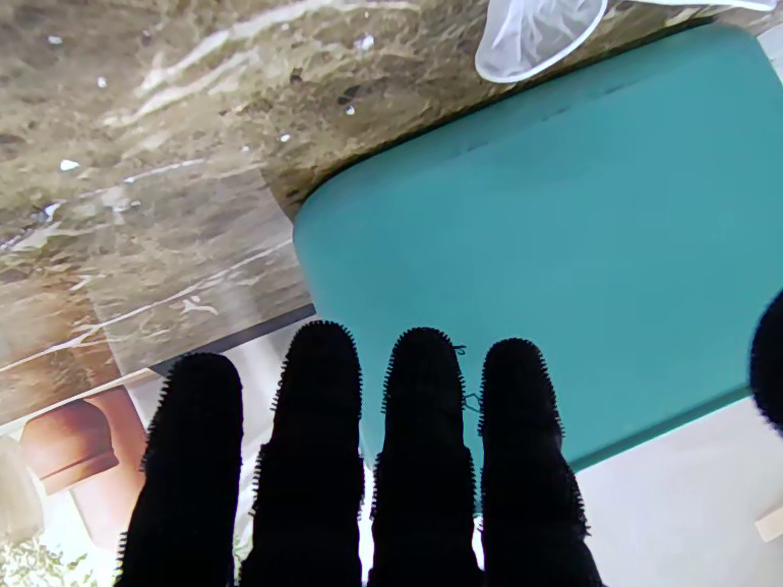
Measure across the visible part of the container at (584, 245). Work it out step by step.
Real span ~ 14.5 cm
Edge pixels: (504, 99), (649, 436)
Span in pixels = sqrt((649 - 504)**2 + (436 - 99)**2) = 367 px
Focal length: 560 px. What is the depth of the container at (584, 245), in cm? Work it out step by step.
Depth = focal length * real span / span in pixels = 560 * 14.5 / 367 = 22.1 cm
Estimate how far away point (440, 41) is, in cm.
16.8
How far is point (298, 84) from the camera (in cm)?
15.8
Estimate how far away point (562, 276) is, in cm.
21.8
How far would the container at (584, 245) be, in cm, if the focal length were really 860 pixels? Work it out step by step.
Depth = focal length * real span / span in pixels = 860 * 14.5 / 367 = 34.0 cm
